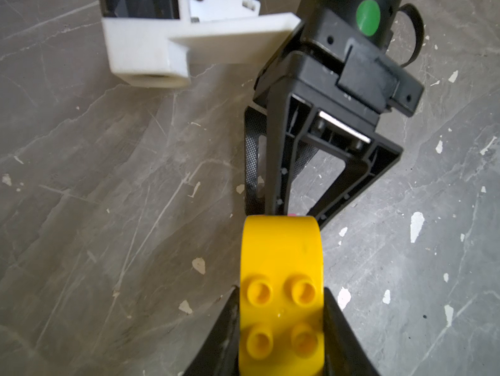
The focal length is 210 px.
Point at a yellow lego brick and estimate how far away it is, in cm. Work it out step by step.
Position in the image: (282, 347)
Endpoints: (240, 295), (323, 295)
Size in pixels = 323 - 240 = 83 px
Real size ≈ 3.0 cm
Depth = focal length × real size / size in pixels = 210 × 3.0 / 83 = 7.6 cm
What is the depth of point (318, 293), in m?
0.076
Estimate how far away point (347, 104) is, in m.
0.109
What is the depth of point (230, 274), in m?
0.170
